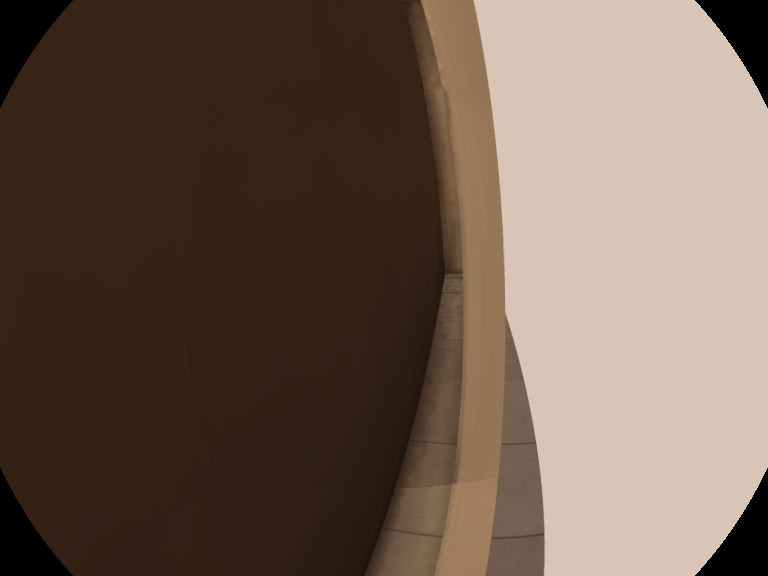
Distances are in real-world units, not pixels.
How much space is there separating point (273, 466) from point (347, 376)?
0.165 metres

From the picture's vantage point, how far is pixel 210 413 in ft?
0.410

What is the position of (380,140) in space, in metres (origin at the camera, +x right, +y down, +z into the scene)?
(-0.007, -0.314, 0.482)

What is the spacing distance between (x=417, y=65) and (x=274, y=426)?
85.30 inches

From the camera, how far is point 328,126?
27.6 centimetres

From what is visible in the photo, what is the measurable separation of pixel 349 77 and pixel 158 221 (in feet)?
1.302

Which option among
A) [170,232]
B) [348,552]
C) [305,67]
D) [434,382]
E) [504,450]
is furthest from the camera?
[434,382]

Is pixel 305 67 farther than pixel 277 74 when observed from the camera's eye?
Yes

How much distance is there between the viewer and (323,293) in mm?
275

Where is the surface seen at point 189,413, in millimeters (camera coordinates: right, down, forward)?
(-117, 76, 110)

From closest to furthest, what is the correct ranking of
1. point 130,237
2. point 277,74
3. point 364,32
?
1. point 130,237
2. point 277,74
3. point 364,32

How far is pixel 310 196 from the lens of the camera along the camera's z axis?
0.249m

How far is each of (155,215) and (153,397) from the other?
0.099 m

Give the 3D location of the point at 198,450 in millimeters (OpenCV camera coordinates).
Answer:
(-117, 103, 108)

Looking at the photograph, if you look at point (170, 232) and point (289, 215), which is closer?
point (170, 232)

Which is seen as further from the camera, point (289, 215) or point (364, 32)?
point (364, 32)

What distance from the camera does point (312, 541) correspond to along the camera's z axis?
191mm

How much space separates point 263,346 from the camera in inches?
7.18

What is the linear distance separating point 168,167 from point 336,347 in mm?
254

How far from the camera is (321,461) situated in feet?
0.796

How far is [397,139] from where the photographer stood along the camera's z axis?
0.631 metres

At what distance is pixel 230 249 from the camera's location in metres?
0.153

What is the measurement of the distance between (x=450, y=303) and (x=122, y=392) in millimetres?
1606
